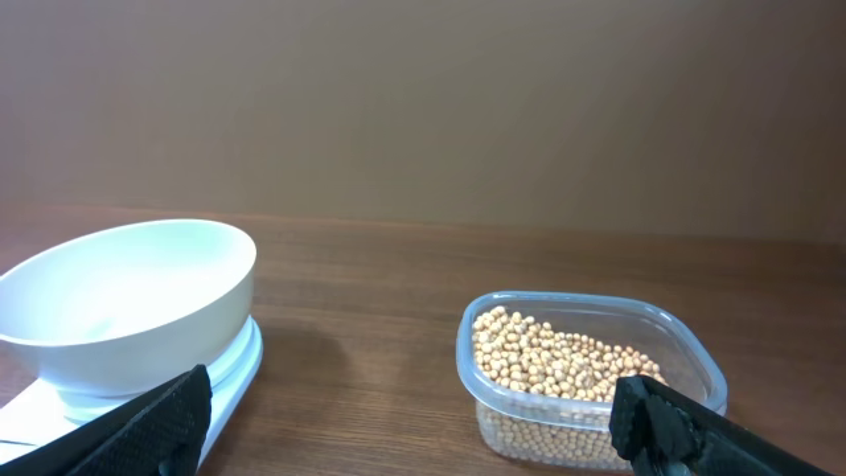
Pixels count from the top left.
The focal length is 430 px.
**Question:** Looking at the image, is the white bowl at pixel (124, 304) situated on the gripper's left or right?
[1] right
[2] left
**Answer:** 2

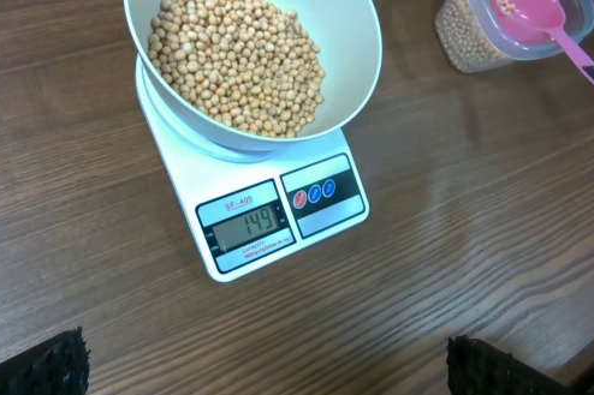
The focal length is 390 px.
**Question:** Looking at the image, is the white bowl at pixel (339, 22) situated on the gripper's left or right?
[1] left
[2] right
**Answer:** 2

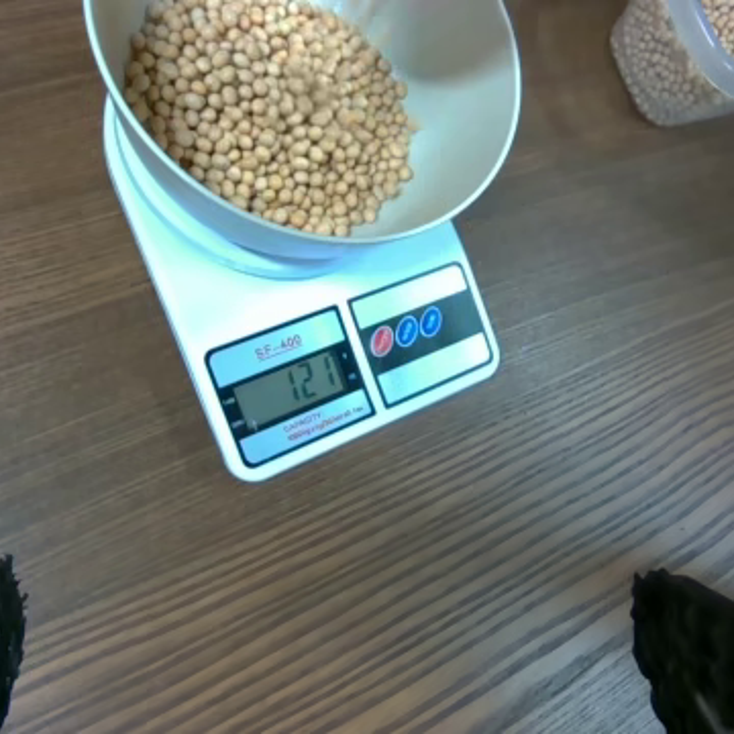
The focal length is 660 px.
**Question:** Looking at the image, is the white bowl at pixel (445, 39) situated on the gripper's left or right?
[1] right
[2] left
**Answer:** 1

